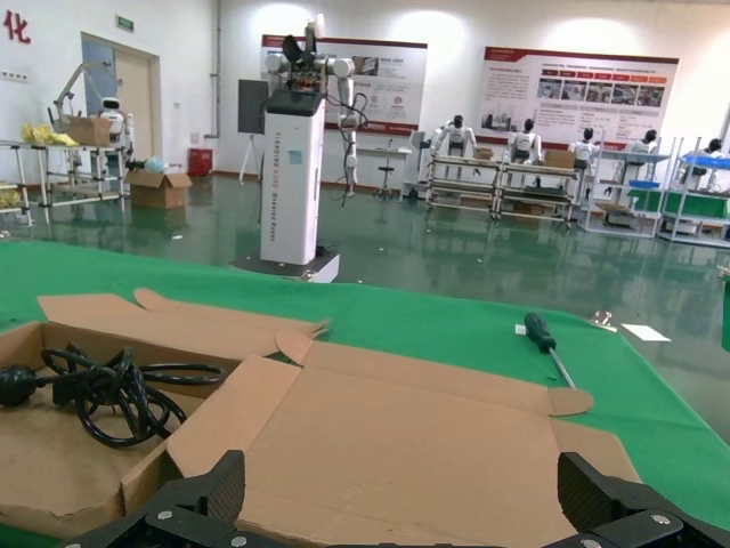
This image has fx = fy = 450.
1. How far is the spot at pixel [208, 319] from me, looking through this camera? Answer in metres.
0.63
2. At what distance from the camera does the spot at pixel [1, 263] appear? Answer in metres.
0.76
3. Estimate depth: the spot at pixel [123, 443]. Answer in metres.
0.36
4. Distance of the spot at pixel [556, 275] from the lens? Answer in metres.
3.86
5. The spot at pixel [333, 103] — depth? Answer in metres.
2.66
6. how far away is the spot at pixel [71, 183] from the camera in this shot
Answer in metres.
4.85
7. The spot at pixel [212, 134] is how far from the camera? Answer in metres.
7.15
